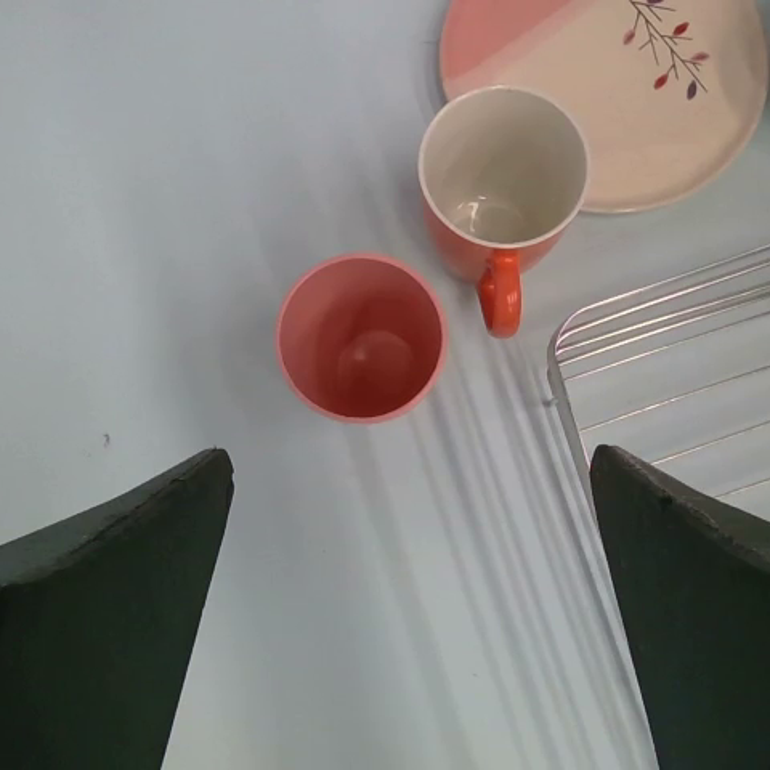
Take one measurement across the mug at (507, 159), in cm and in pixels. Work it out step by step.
True size ≈ 9.3 cm
Opposite edges: (453, 268), (540, 96)
Size in the image = sqrt((540 - 453)^2 + (268 - 96)^2) = 193 px
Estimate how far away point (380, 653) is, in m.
0.37
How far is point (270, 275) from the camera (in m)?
0.39
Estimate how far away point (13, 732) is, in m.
0.07
